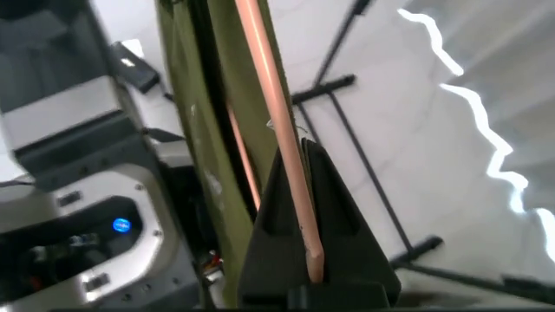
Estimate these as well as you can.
Find the distance between the point at x=434, y=180 and the camera. Answer: 1107mm.
Would you say the point at x=186, y=176 or the point at x=383, y=197 is farther from the camera? Answer: The point at x=383, y=197.
Find out if the point at x=96, y=80 is farther than 700mm from the camera
(yes/no) Answer: No.
